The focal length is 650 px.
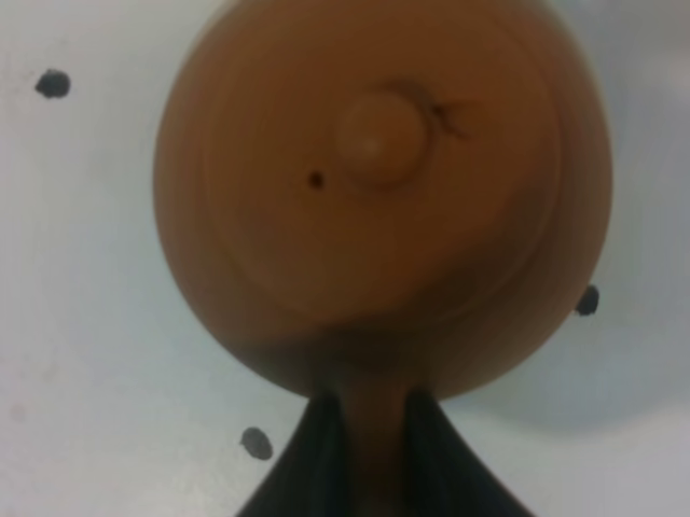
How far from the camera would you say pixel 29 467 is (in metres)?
0.17

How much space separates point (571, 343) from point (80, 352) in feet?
0.41

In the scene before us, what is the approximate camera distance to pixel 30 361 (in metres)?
0.17

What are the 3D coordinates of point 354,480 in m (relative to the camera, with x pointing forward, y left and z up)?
(0.103, -0.001, -0.035)

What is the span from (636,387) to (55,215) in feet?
0.51

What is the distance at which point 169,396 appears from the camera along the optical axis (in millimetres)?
172

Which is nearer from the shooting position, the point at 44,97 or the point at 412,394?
the point at 412,394

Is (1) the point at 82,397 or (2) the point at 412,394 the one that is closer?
(2) the point at 412,394

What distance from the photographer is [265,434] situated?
0.561 feet

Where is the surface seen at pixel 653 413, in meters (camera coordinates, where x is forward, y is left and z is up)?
(0.166, -0.076, -0.038)

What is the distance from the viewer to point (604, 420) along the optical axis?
6.55 inches

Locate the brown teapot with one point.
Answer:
(378, 193)

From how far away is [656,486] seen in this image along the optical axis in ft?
0.55

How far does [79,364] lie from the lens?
0.567 ft

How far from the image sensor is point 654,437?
0.544 feet

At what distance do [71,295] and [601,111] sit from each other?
0.462 feet

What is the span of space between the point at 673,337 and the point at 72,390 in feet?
0.50

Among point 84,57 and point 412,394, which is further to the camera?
point 84,57
